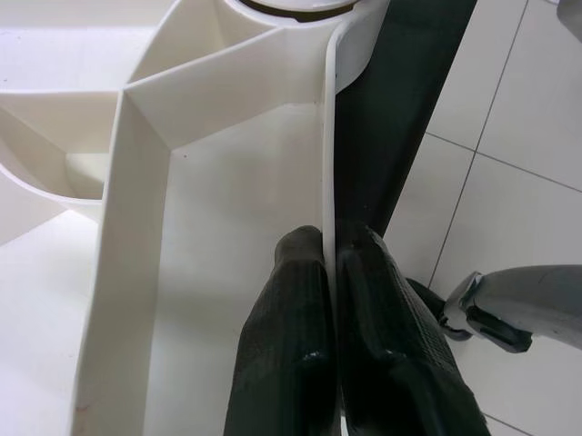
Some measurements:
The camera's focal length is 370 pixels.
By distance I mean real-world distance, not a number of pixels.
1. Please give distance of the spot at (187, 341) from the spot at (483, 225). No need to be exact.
About 85 centimetres.
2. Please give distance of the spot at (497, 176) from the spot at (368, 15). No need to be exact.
About 86 centimetres.
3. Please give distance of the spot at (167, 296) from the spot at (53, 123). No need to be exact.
About 10 centimetres.
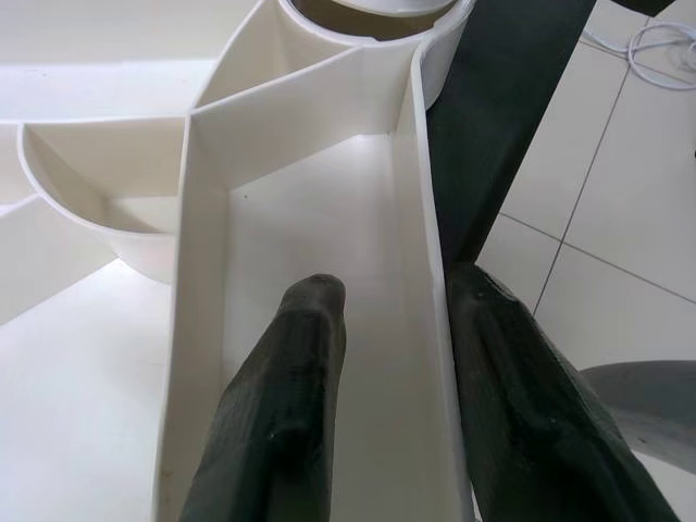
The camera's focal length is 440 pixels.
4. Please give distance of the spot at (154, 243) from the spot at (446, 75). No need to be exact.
About 12 centimetres.
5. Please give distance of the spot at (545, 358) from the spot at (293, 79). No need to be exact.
About 12 centimetres.
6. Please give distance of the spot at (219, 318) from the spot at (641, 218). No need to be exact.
About 100 centimetres.
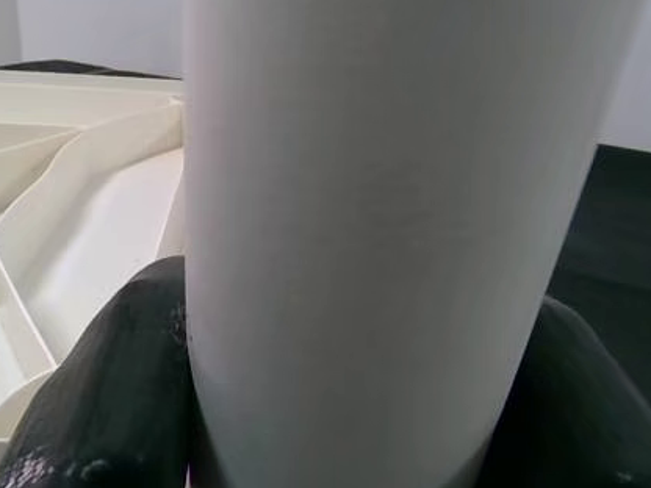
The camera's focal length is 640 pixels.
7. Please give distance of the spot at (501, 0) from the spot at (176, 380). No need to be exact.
About 5 centimetres.
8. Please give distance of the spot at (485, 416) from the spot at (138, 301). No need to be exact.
About 4 centimetres.
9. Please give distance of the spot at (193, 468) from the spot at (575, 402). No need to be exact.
About 4 centimetres.
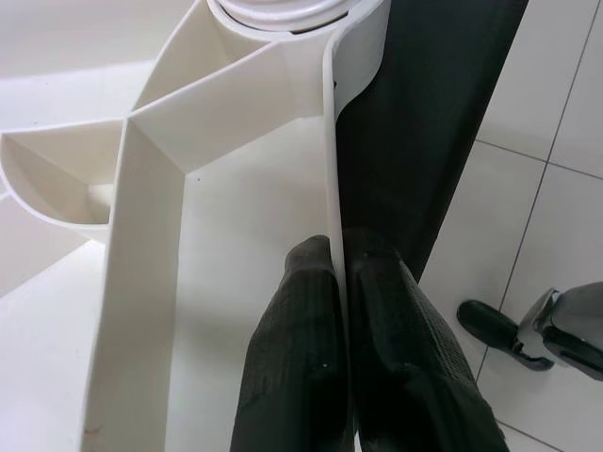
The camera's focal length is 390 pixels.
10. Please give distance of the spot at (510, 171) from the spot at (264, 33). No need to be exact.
About 86 centimetres.
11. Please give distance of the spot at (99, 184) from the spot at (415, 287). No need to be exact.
About 15 centimetres.
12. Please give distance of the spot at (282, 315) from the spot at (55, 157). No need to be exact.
About 15 centimetres.
